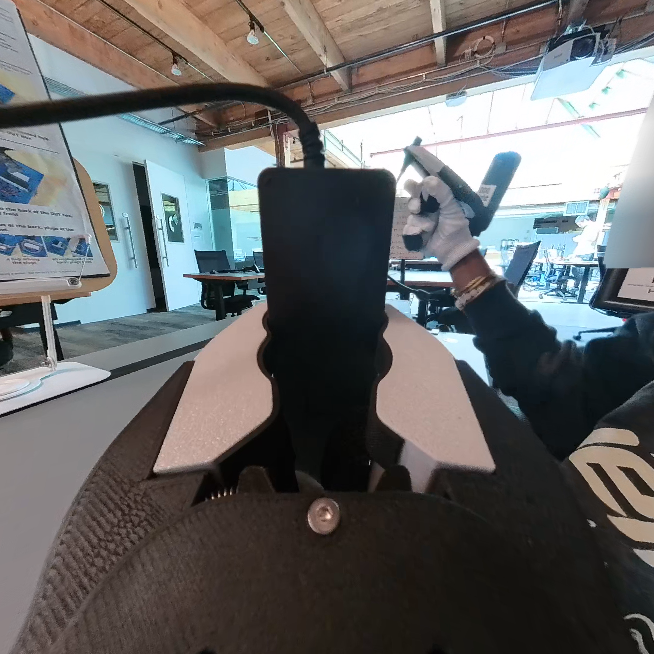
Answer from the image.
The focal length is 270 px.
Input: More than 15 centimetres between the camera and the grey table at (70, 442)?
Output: Yes
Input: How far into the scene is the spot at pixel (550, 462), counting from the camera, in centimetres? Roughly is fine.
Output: 6
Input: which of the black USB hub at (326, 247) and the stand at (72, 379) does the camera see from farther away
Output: stand
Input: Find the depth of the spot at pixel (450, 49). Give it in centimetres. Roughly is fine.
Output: 329
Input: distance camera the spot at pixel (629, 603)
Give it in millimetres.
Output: 161
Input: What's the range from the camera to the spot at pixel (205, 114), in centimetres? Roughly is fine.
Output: 470
